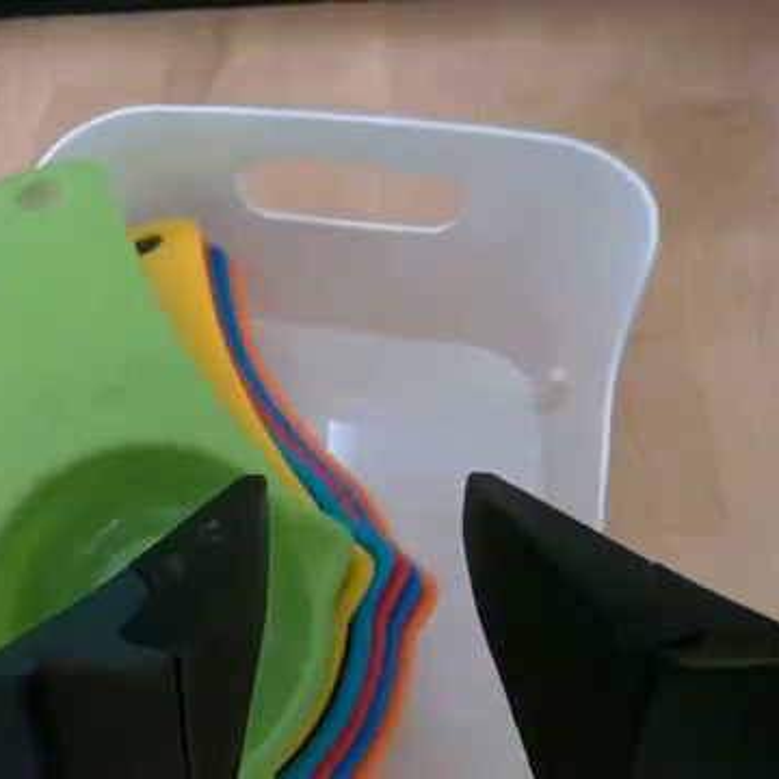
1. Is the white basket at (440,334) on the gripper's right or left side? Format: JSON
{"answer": "right"}
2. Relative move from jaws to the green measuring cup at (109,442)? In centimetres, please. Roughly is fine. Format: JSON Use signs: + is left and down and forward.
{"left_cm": 4, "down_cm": -1, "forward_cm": 0}
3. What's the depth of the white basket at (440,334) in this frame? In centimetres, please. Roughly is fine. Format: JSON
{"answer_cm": 22}
